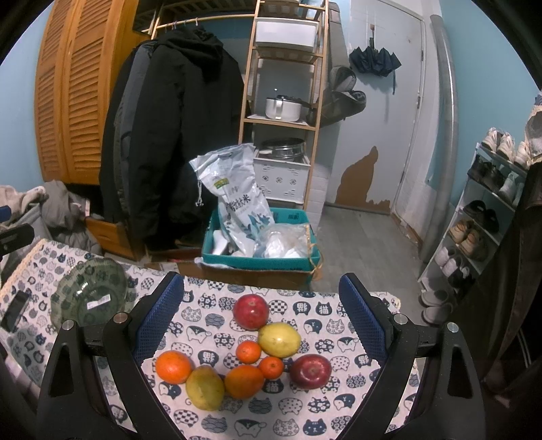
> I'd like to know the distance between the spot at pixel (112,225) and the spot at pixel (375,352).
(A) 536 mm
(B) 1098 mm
B
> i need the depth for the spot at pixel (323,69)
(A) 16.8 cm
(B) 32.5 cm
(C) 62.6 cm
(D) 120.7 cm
C
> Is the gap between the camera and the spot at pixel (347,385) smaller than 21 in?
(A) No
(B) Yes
B
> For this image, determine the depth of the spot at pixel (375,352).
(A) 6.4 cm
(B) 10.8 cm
A
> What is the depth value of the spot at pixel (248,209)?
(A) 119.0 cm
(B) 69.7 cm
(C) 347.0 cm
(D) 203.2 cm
B
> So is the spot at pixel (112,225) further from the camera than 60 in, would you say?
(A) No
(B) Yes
A
